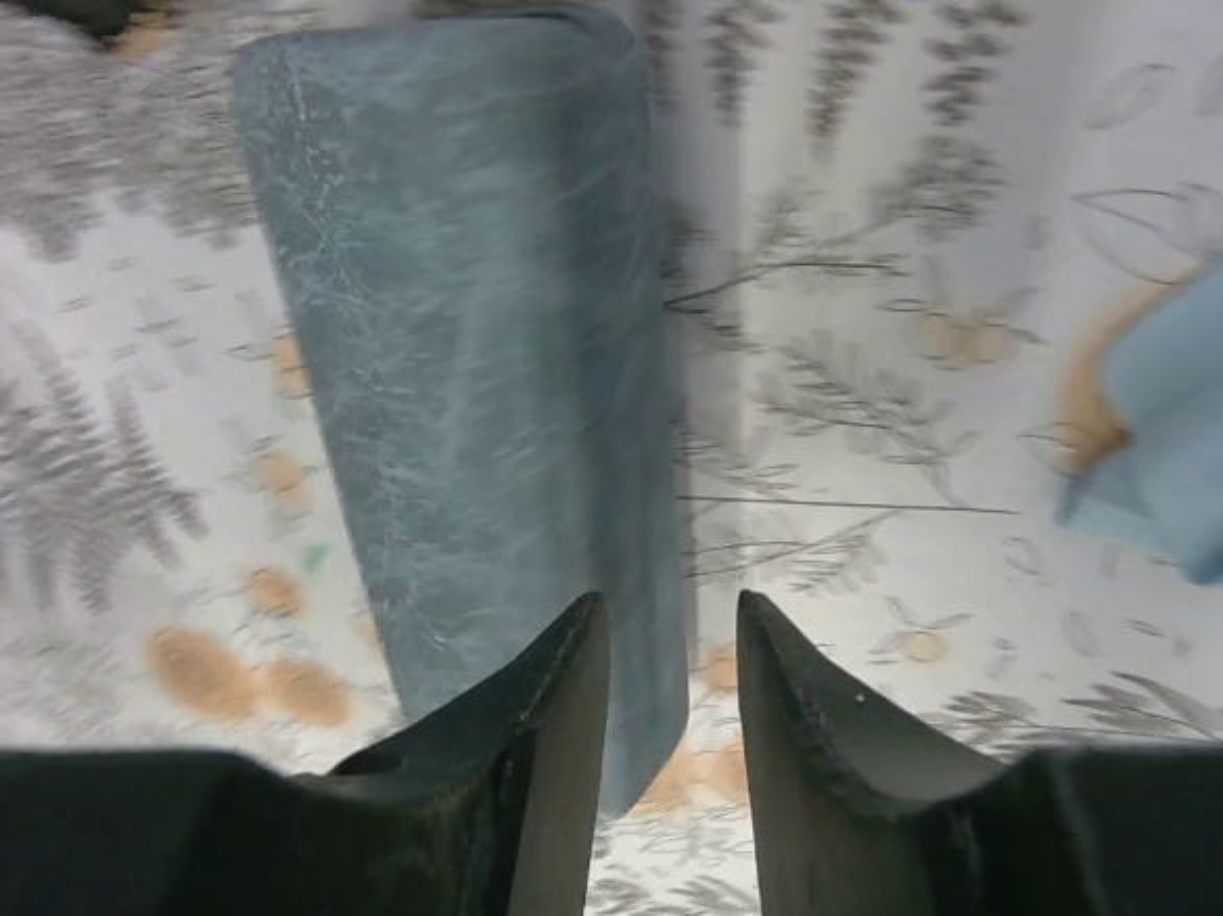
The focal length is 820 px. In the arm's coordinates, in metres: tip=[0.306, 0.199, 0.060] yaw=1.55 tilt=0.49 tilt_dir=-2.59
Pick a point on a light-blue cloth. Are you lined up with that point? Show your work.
Light-blue cloth: at (1219, 381)
Spot straight below the gripper: (728, 503)
Gap right in the image ≈ 0.092 m
Gap up in the image ≈ 0.038 m
Image right, in the arm's axes = (cos(yaw), sin(yaw)) = (cos(1.55), sin(1.55)) = (0.021, 1.000)
Image up, in the arm's axes = (-sin(yaw), cos(yaw)) = (-1.000, 0.021)
Move = gap right × image right + gap up × image up = 0.092 × (0.021, 1.000) + 0.038 × (-1.000, 0.021) = (-0.036, 0.093) m
Target = tip + move = (0.306, 0.199) + (-0.036, 0.093) = (0.270, 0.292) m
Length of the move = √((-0.036)² + 0.093²) = 0.100 m
Lined up (within 0.02 m)? 0.100 ≥ 0.02, so no
